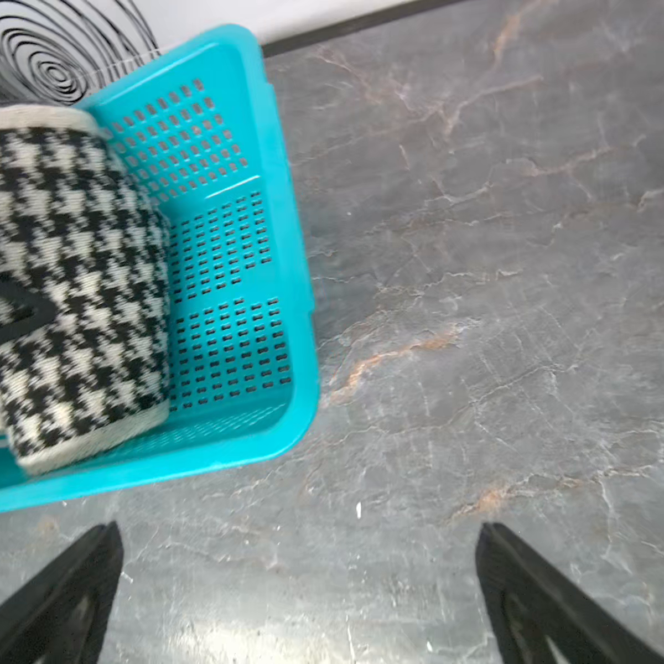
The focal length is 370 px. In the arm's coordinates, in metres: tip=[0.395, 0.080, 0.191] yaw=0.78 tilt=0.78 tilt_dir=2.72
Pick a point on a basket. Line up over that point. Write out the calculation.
Basket: at (190, 123)
Where the gripper would land: (386, 474)
Gap right in the picture ≈ -0.134 m
Gap up in the picture ≈ 0.247 m
Picture right, in the arm's axes = (cos(yaw), sin(yaw)) = (cos(0.78), sin(0.78)) = (0.711, 0.703)
Picture up, in the arm's axes = (-sin(yaw), cos(yaw)) = (-0.703, 0.711)
Move = gap right × picture right + gap up × picture up = -0.134 × (0.711, 0.703) + 0.247 × (-0.703, 0.711) = (-0.269, 0.081) m
New position = tip + move = (0.395, 0.080) + (-0.269, 0.081) = (0.126, 0.161) m
Distance to move = √((-0.269)² + 0.081²) = 0.281 m
Lined up before moving (within 0.02 m)? 0.281 ≥ 0.02, so no
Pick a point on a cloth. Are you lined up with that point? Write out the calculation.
Cloth: at (57, 224)
Where the gripper would land: (386, 474)
Gap right in the picture ≈ -0.205 m
Gap up in the picture ≈ 0.155 m
Picture right, in the arm's axes = (cos(yaw), sin(yaw)) = (cos(0.78), sin(0.78)) = (0.711, 0.703)
Picture up, in the arm's axes = (-sin(yaw), cos(yaw)) = (-0.703, 0.711)
Move = gap right × picture right + gap up × picture up = -0.205 × (0.711, 0.703) + 0.155 × (-0.703, 0.711) = (-0.255, -0.034) m
New position = tip + move = (0.395, 0.080) + (-0.255, -0.034) = (0.140, 0.046) m
Distance to move = √((-0.255)² + (-0.034)²) = 0.257 m
Lined up (within 0.02 m)? 0.257 ≥ 0.02, so no
